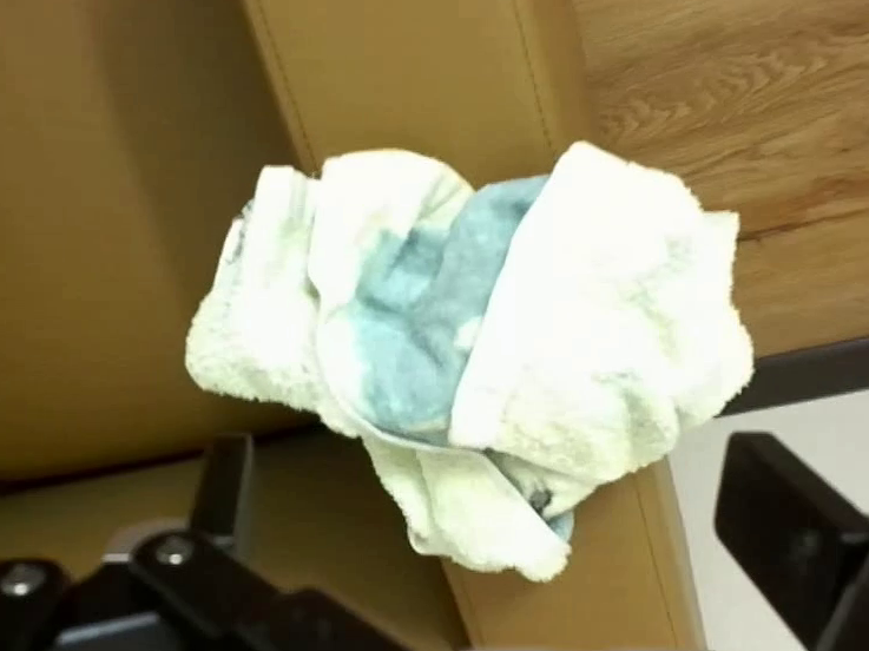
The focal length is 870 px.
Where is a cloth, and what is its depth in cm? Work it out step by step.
Pixel: (496, 328)
Edges: (297, 171), (667, 452)
Span in pixels = sqrt((667 - 297)^2 + (452 - 171)^2) = 465 px
Real span: about 18.0 cm
Distance from the camera = focal length * real span / span in pixels = 870 * 18.0 / 465 = 33.7 cm
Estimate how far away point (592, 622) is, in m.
0.428
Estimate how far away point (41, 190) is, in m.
0.636
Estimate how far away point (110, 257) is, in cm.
65.1
